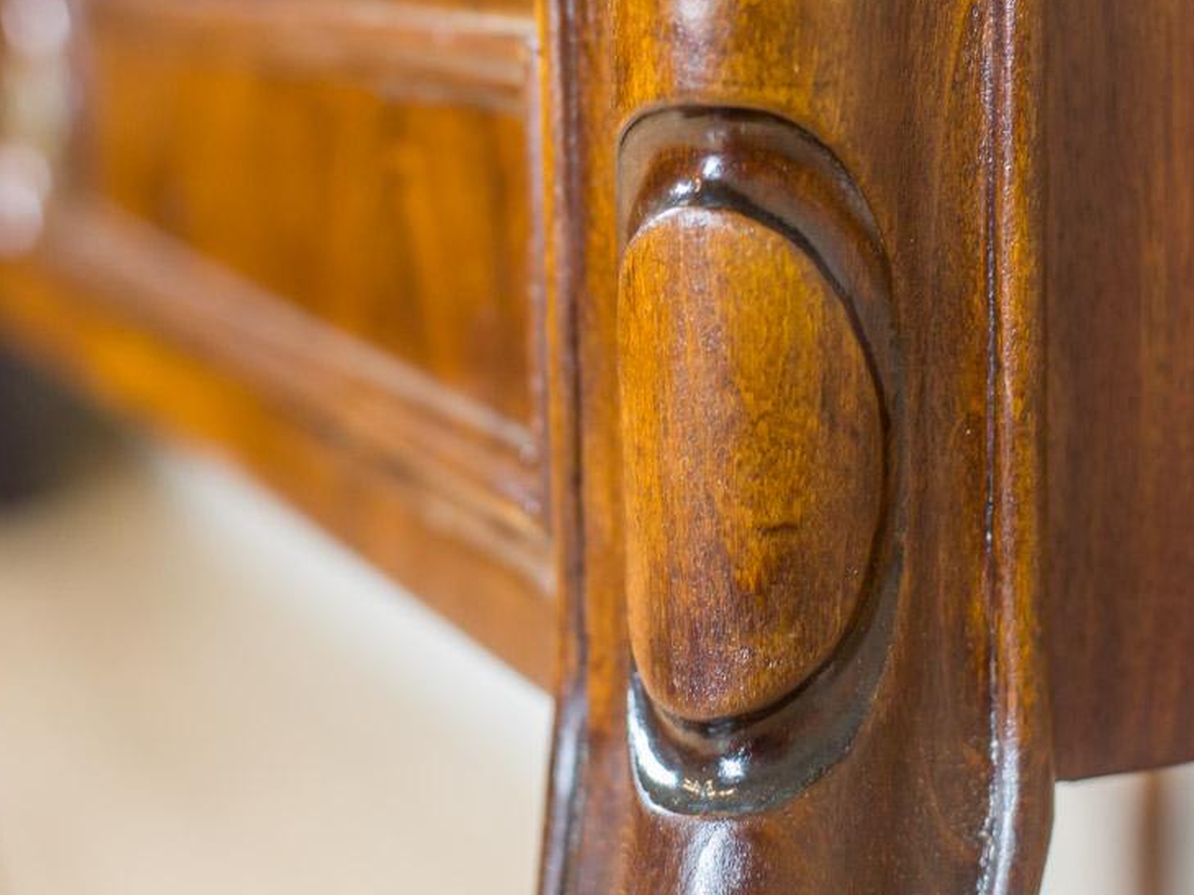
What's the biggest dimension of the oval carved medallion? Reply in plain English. Measured along its longest side, the oval carved medallion is about 6.7 centimeters.
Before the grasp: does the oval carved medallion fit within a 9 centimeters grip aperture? yep
